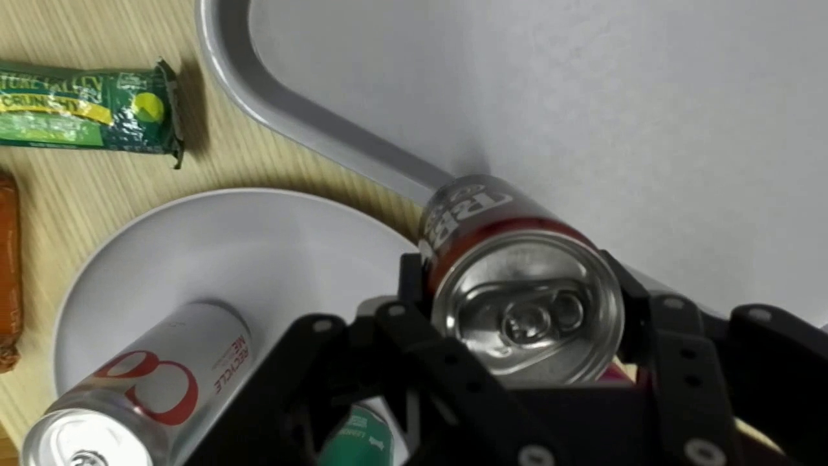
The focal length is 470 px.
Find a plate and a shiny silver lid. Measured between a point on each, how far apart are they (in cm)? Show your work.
Plate: at (274, 251), depth: about 27.5 cm
Shiny silver lid: at (527, 299), depth: about 13.7 cm
Difference across the image: about 11.5 cm
Depth difference = 27.5 - 13.7 = 13.8 cm
Straight-line distance = sqrt(difference across the image^2 + depth difference^2) = sqrt(11.5^2 + 13.8^2) = 18.0 cm
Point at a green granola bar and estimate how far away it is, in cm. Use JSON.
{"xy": [70, 109], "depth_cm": 23.1}
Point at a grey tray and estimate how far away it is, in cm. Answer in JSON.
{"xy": [639, 105], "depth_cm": 25.1}
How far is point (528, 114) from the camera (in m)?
0.252
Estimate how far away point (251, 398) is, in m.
0.093
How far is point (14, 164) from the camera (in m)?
0.268
